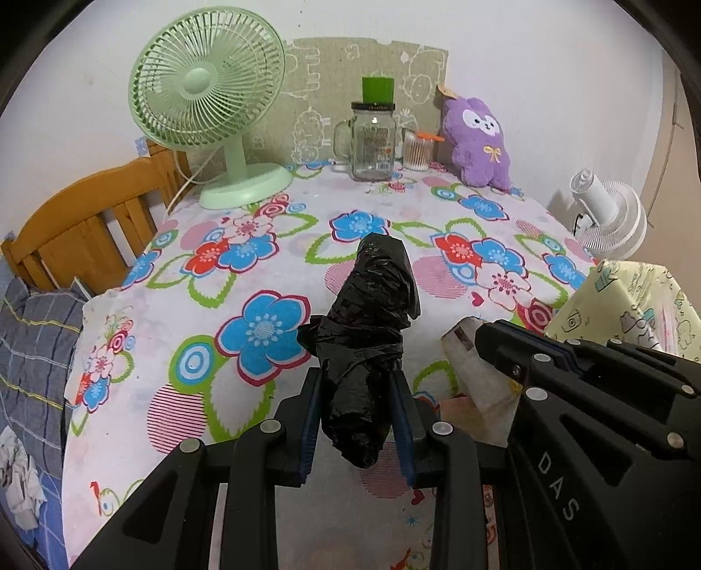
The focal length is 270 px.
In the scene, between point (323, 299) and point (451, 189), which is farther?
point (451, 189)

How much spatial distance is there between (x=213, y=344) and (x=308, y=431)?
0.527 feet

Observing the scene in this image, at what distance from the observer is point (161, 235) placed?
331 mm

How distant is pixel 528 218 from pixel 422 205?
197 millimetres

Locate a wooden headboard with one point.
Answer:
(79, 219)

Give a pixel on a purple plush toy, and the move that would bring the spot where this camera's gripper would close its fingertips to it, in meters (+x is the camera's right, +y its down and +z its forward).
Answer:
[478,140], offset (0.238, -0.348, 0.271)

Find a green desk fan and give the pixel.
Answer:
(206, 88)

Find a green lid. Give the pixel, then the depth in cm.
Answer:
[378, 90], 31.8 cm

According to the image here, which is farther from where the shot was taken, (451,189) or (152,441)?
(451,189)

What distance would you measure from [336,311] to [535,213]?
0.463m

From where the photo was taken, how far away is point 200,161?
0.451 m

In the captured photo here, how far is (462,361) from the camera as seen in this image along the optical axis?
13.6 centimetres

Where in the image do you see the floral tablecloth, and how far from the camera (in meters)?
(246, 272), 0.265 meters

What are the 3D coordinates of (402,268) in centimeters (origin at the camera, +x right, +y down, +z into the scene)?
(2.2, -1.7, 12.0)

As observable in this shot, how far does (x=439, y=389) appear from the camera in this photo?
0.587 feet

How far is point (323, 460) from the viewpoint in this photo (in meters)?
0.146

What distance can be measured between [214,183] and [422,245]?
0.377m

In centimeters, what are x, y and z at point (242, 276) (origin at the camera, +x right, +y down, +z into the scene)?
(-11.3, -3.1, 26.0)

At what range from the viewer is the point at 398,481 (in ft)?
0.447

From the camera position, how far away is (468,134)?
405 mm

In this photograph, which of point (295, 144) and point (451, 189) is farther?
point (295, 144)

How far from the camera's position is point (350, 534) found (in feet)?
0.372

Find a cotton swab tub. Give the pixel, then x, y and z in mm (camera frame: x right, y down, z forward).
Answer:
(416,151), at (124, -300, 453)
